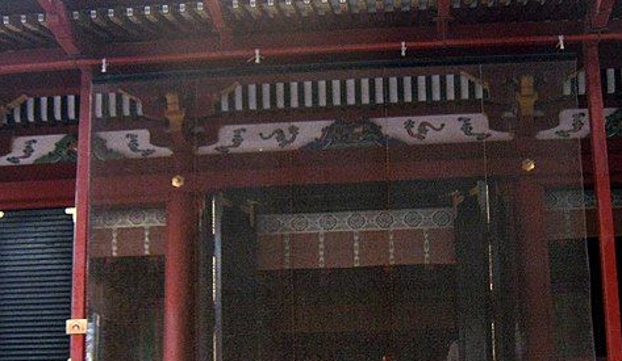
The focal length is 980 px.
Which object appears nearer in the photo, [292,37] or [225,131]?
[292,37]

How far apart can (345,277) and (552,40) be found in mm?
3171

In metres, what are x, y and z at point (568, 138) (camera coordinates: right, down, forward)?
(2.21, -0.36, 8.33)

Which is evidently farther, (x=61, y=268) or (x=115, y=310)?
(x=61, y=268)

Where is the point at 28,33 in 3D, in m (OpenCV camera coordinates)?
(-2.26, -1.18, 8.12)

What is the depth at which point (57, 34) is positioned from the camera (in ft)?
25.7

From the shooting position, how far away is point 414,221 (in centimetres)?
917

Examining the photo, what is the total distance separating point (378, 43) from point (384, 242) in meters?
2.12

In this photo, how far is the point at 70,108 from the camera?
999cm

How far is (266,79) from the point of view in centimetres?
874

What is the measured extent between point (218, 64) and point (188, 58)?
1.02 ft

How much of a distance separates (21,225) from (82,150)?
7.70 feet

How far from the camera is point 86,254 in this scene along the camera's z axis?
7941 millimetres

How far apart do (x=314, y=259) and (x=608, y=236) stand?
304 cm

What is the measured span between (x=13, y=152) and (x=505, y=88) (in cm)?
506

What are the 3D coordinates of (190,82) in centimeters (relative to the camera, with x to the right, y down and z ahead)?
(-104, -85, 861)

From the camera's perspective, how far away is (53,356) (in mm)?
9805

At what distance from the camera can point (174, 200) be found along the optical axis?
939 centimetres

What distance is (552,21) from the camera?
7.93 m

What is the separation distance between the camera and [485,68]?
8.26 metres

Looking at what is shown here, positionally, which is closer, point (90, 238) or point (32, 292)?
point (90, 238)
